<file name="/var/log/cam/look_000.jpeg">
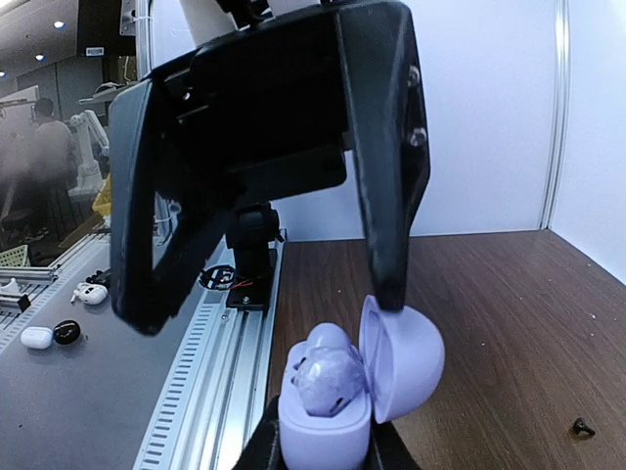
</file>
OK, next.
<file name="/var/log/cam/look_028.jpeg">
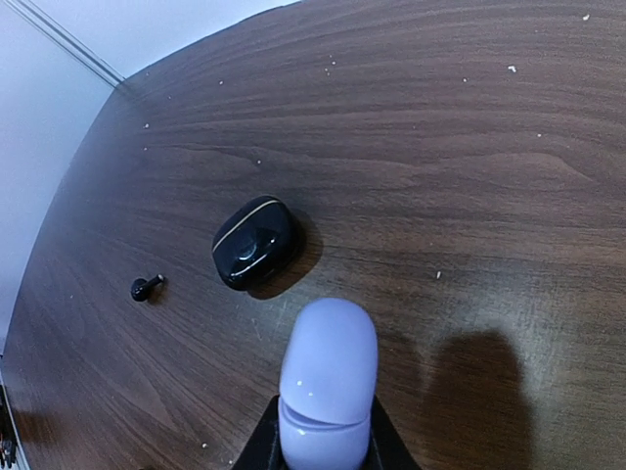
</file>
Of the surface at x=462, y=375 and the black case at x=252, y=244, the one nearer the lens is the surface at x=462, y=375.
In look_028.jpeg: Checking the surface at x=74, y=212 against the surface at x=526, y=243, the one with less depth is the surface at x=526, y=243.
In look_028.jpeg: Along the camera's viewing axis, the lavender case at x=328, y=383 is 65 mm out.
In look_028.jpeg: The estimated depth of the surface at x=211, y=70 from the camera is 351 mm.
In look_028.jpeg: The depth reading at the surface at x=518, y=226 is 131 mm.
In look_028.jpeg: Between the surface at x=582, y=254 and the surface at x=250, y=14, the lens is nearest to the surface at x=582, y=254.
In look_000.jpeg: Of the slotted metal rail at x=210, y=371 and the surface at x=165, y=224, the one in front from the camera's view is the slotted metal rail at x=210, y=371.
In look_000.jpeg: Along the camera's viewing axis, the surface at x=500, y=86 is 660 mm out.
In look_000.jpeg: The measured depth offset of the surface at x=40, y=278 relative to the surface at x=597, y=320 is 160 mm.
